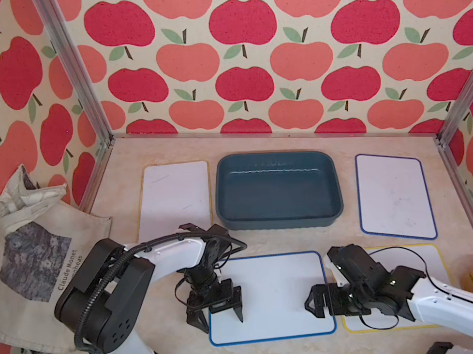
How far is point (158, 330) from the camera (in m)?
0.83
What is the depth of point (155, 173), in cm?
113.2
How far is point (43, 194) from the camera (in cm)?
84.4
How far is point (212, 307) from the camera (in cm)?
76.1
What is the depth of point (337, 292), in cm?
75.4
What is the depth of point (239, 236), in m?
0.98
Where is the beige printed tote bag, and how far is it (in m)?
(34, 247), 0.822 m
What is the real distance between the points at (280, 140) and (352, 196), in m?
0.32
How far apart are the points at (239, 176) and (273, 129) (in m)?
0.25
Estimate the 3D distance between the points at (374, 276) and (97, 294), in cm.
47.2
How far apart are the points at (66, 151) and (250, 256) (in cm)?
61.9
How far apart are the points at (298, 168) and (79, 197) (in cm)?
70.2
